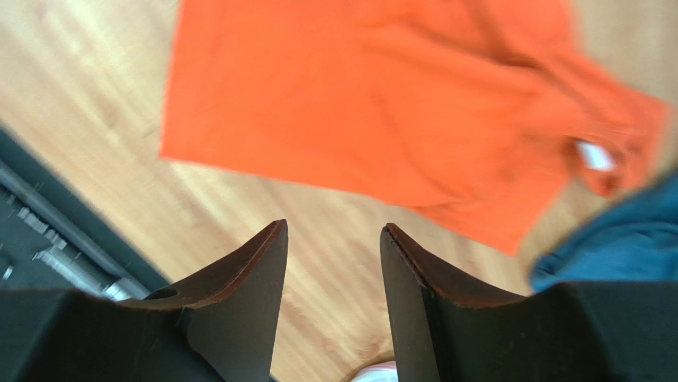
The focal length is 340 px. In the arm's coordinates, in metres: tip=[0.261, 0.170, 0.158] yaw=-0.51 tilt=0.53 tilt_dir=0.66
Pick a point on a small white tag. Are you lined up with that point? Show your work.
Small white tag: pixel (596, 157)
Spot straight below the gripper: (296, 145)
Gap right in the picture ≈ 0.299 m
Gap up in the picture ≈ -0.031 m
Picture right, in the arm's axes = (cos(yaw), sin(yaw)) = (cos(-0.51), sin(-0.51)) = (0.873, -0.488)
Picture up, in the arm's axes = (-sin(yaw), cos(yaw)) = (0.488, 0.873)
Move = gap right · picture right + gap up · picture up = 0.299 · (0.873, -0.488) + (-0.031) · (0.488, 0.873) = (0.246, -0.173) m
Target = tip + move = (0.261, 0.170) + (0.246, -0.173) = (0.507, -0.003) m
Distance to move = √(0.246² + (-0.173)²) = 0.301 m
Lined up (within 0.02 m)? 0.301 ≥ 0.02, so no
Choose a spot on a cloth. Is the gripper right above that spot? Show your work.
Cloth: pixel (420, 104)
Spot straight below the gripper: (296, 145)
Gap right in the picture ≈ 0.103 m
Gap up in the picture ≈ 0.029 m
Picture right, in the arm's axes = (cos(yaw), sin(yaw)) = (cos(-0.51), sin(-0.51)) = (0.873, -0.488)
Picture up, in the arm's axes = (-sin(yaw), cos(yaw)) = (0.488, 0.873)
Move = gap right · picture right + gap up · picture up = 0.103 · (0.873, -0.488) + 0.029 · (0.488, 0.873) = (0.104, -0.025) m
Target = tip + move = (0.261, 0.170) + (0.104, -0.025) = (0.365, 0.145) m
Distance to move = √(0.104² + (-0.025)²) = 0.107 m
Lined up (within 0.02 m)? 0.107 ≥ 0.02, so no
